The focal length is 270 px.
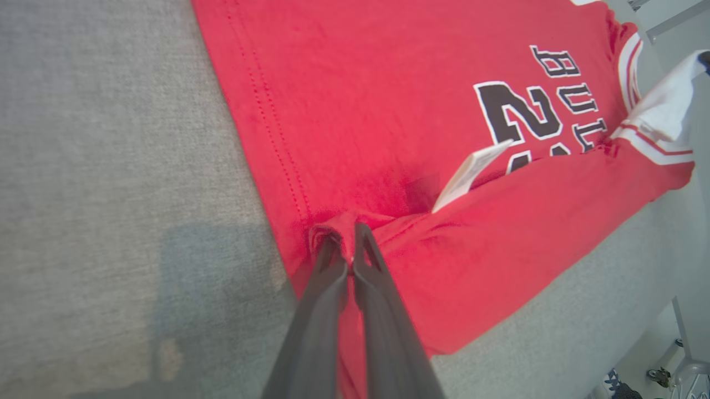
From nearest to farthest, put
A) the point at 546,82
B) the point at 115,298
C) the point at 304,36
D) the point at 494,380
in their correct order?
the point at 115,298 → the point at 304,36 → the point at 494,380 → the point at 546,82

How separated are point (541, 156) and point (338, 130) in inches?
5.66

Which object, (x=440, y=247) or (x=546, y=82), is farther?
(x=546, y=82)

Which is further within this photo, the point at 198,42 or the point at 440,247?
the point at 440,247

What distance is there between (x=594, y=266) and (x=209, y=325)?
275mm

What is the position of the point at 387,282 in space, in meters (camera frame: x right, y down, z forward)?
(0.009, 0.025, 0.075)

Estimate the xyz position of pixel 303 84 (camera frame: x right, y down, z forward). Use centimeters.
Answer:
(-2.2, -4.9, 12.4)

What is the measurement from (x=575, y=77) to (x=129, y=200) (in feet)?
1.024

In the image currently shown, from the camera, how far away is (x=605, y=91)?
9.67 inches

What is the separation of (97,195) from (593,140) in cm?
31.2

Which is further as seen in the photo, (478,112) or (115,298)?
(478,112)

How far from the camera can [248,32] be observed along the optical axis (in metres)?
0.119

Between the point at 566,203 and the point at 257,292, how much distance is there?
20.0cm

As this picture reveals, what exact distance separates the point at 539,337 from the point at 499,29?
0.215 meters

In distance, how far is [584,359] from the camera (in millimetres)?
200

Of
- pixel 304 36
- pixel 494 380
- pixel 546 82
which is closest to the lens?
pixel 304 36

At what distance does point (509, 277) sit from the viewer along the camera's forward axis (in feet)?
0.506

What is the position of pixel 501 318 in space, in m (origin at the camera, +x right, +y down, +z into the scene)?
(0.084, 0.072, 0.154)

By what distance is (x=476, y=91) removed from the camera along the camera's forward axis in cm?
17.0

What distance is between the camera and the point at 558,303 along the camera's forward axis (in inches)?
7.37

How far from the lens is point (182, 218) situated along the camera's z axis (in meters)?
0.096

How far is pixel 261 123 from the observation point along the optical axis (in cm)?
11.3

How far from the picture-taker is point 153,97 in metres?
0.099
